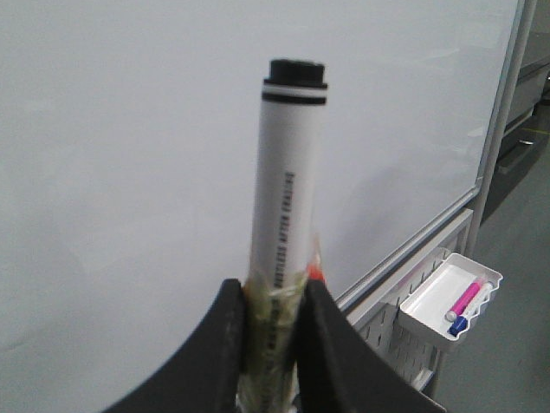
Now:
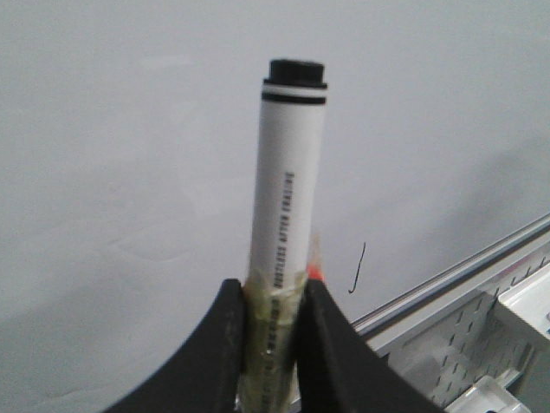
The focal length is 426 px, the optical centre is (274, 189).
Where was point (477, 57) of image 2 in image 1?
[346, 83]
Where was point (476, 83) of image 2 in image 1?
[349, 108]
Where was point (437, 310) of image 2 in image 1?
hidden
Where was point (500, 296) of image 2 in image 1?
[401, 305]
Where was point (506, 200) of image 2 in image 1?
[393, 214]
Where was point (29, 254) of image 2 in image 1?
out of view
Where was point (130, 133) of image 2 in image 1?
out of view
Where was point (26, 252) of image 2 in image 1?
out of view
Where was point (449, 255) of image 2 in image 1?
[349, 274]
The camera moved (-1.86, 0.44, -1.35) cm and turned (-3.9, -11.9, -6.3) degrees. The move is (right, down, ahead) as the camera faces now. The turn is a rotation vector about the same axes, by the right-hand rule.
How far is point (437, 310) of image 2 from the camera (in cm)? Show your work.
Same point in image 1: hidden, so can't triangulate
Depth by eye ~ 47.3 cm
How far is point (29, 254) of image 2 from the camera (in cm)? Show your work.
Same point in image 1: out of view, so can't triangulate
Depth by eye ~ 18.9 cm
